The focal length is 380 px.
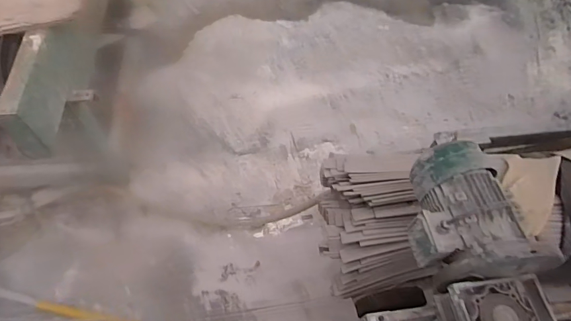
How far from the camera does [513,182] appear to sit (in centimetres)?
84.9

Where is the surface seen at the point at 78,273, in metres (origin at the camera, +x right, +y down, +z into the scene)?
(-0.762, 0.414, 1.339)

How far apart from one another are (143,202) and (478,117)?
62.79 inches

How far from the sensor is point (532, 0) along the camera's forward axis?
2333 mm

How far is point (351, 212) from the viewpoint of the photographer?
899mm

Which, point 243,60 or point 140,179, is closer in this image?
point 140,179

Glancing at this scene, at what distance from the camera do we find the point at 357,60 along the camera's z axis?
206.2 centimetres

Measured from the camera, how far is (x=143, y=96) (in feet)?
5.50

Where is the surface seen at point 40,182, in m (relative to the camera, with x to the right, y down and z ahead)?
(-0.967, 0.087, 1.454)

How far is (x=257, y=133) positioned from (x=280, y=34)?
68.7 centimetres

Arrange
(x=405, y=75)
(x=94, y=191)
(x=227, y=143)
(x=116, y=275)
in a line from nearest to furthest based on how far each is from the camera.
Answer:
(x=116, y=275)
(x=94, y=191)
(x=227, y=143)
(x=405, y=75)

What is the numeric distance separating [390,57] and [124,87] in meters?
1.38

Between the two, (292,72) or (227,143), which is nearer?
(227,143)

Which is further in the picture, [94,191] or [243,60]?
[243,60]

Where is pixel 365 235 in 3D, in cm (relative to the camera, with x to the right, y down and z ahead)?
(18.2, 17.4, 86.0)

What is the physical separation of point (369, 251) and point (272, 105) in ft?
3.67

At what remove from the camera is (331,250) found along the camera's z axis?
890 mm

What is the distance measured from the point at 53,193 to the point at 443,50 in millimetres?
2002

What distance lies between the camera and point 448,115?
1.84 meters

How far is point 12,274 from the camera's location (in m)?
1.32

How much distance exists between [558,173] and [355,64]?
4.323 ft

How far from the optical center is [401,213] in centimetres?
84.2

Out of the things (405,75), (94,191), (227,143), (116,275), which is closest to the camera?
(116,275)
